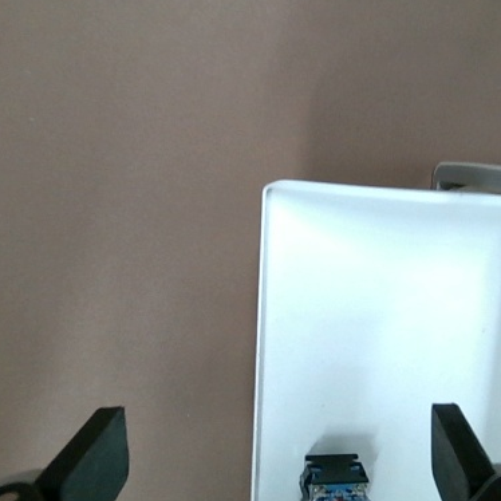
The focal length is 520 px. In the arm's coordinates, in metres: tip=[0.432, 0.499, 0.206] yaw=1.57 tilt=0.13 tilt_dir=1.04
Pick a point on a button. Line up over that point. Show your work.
Button: at (335, 497)
Going straight down, the gripper lands at: (264, 294)
Error right in the picture ≈ 0.034 m
Error up in the picture ≈ -0.108 m
Picture right, in the arm's axes = (cos(yaw), sin(yaw)) = (cos(1.57), sin(1.57)) = (0.001, 1.000)
Picture up, in the arm's axes = (-sin(yaw), cos(yaw)) = (-1.000, 0.001)
Move = error right × picture right + error up × picture up = 0.034 × (0.001, 1.000) + (-0.108) × (-1.000, 0.001) = (0.108, 0.034) m
New position = tip + move = (0.432, 0.499) + (0.108, 0.034) = (0.540, 0.533) m
Distance to move = √(0.108² + 0.034²) = 0.113 m
Lined up before the move (within 0.02 m)? 0.113 ≥ 0.02, so no
